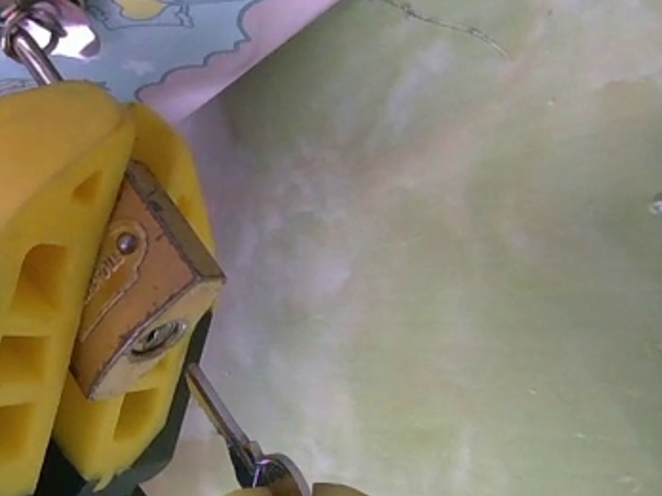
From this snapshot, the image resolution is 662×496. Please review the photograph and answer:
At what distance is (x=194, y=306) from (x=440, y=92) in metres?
0.064

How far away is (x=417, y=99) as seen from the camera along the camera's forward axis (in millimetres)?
148

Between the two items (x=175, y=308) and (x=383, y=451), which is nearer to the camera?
(x=175, y=308)

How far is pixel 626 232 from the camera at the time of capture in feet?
0.368

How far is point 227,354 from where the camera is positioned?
0.212m

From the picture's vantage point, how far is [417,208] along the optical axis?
148mm

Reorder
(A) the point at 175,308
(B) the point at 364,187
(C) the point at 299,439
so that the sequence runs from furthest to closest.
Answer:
(C) the point at 299,439 > (B) the point at 364,187 > (A) the point at 175,308

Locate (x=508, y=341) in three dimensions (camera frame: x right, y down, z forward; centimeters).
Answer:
(3.0, 1.6, 13.0)

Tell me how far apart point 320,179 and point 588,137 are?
71mm

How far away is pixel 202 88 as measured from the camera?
0.175 meters

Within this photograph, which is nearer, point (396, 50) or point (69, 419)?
point (69, 419)

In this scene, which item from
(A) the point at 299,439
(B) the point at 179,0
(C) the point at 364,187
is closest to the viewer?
(B) the point at 179,0

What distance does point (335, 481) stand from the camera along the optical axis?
0.171 m

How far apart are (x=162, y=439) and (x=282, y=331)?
0.180ft

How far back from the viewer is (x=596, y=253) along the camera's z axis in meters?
0.116

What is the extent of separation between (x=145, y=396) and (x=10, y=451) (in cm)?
2.8

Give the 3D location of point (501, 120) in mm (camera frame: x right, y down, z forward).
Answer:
(29, -22, 131)

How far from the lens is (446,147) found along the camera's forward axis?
0.464 feet

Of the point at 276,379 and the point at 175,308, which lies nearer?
the point at 175,308

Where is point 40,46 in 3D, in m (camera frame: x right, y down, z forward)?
(-0.054, -0.037, 0.133)

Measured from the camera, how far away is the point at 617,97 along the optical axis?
0.113m

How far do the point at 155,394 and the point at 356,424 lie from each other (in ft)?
0.167

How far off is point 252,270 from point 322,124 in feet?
0.159
